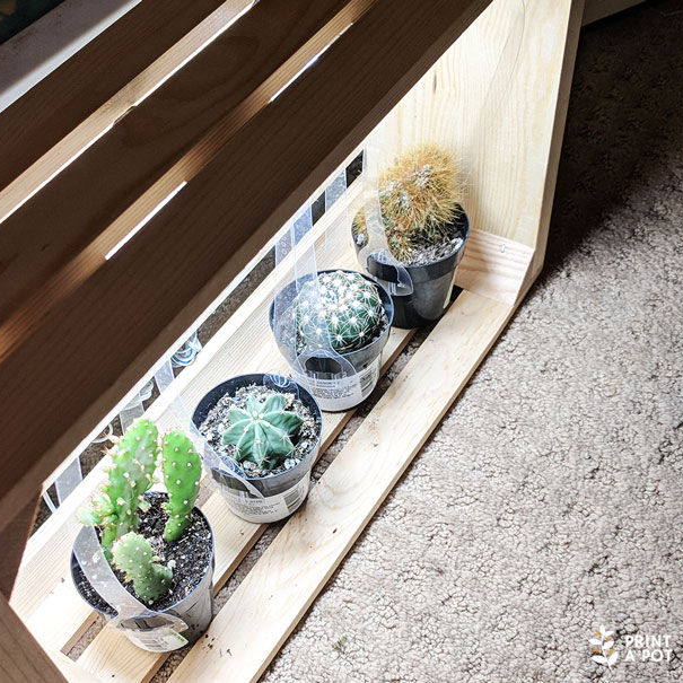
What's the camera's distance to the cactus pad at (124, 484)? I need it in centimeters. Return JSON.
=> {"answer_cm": 70.3}
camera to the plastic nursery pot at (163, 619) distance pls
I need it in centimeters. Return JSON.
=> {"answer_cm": 73.9}
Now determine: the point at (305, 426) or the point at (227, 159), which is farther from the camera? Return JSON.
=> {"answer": "point at (305, 426)"}
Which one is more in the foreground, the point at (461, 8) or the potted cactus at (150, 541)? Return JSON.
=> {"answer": "point at (461, 8)"}
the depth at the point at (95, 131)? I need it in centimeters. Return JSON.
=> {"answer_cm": 62.3}
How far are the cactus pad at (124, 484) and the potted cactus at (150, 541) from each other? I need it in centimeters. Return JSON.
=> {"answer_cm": 7.6}
